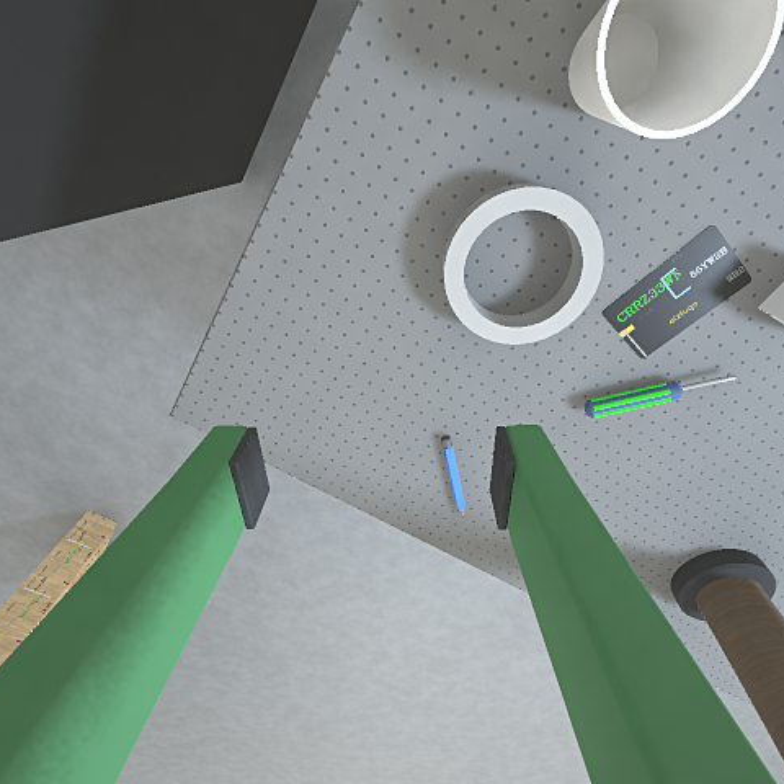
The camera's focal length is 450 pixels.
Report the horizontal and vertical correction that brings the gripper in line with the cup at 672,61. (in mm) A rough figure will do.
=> Correction is 147 mm to the right and 112 mm up.
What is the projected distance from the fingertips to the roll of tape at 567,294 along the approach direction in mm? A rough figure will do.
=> That'd be 200 mm.
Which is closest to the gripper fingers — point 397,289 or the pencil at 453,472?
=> That would be point 397,289.
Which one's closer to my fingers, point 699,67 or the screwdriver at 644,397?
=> Closer one's point 699,67.
